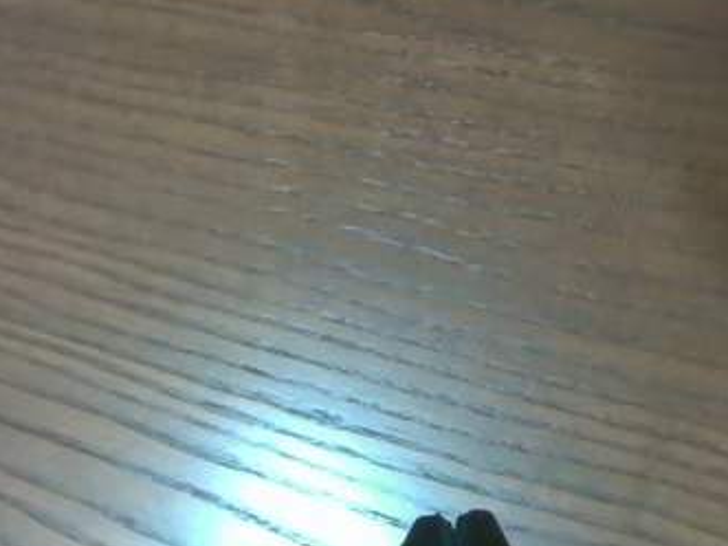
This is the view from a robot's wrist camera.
Query: Guess how far point (x=394, y=199) is from the lens.
Result: 0.173 metres
Query: What's the distance from my viewpoint to point (x=201, y=329)?
Result: 0.194 metres
Query: Say the depth of point (x=190, y=214).
Result: 0.192 metres
Query: Say the depth of point (x=205, y=20).
Result: 0.185 metres
Query: closest to cam between point (x=97, y=366) and point (x=377, y=298)?
Result: Point (x=377, y=298)
Query: Length of the straight line joining point (x=201, y=329) and point (x=97, y=366)?
Result: 0.035 metres
Query: Compute the depth of point (x=62, y=459) in camera coordinates.
Result: 0.213 metres
